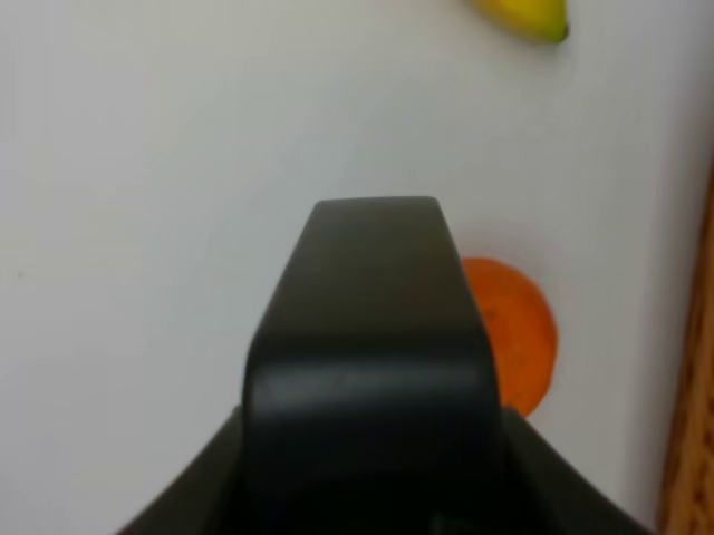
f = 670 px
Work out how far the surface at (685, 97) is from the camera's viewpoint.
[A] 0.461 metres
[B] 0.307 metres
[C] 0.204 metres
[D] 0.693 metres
B

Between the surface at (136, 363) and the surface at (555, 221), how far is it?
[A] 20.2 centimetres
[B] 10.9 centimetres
A

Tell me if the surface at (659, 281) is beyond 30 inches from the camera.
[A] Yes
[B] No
B

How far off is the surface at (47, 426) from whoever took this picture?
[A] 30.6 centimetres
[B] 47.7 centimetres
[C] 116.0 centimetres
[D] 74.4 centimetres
A

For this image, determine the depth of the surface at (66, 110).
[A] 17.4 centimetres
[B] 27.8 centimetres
B

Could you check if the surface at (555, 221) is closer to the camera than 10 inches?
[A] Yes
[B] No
B

